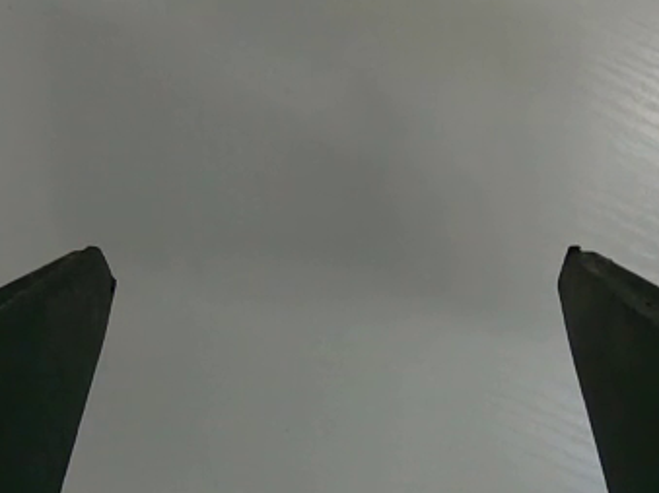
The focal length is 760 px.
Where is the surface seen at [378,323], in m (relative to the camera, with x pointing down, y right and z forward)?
(0.023, 0.015, 0.237)

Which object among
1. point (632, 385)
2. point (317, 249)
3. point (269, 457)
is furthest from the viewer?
point (269, 457)

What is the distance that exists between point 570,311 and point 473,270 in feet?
0.277

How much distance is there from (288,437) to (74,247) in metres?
0.093

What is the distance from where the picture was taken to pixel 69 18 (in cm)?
23.2

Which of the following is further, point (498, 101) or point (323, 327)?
point (323, 327)

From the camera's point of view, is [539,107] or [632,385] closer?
[632,385]

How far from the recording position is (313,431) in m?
0.253

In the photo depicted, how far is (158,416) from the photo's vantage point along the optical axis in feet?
0.869

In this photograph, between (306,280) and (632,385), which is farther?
(306,280)

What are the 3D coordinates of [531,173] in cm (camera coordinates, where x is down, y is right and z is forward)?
(-2.1, 5.7, 21.3)

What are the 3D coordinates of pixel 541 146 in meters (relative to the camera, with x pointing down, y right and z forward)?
(-0.028, 0.060, 0.210)

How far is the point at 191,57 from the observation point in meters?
0.226

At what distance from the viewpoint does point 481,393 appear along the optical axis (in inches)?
9.27

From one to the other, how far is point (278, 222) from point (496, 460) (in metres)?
0.100

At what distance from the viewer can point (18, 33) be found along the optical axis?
9.33 inches

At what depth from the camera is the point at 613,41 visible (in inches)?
7.79

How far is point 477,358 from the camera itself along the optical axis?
0.233 metres

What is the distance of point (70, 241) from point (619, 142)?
0.173 meters

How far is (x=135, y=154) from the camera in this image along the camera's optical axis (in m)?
0.240

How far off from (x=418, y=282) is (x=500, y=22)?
0.080m

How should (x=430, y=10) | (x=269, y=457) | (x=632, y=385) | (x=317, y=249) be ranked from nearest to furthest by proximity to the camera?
(x=632, y=385)
(x=430, y=10)
(x=317, y=249)
(x=269, y=457)

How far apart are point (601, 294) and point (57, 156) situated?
184 mm
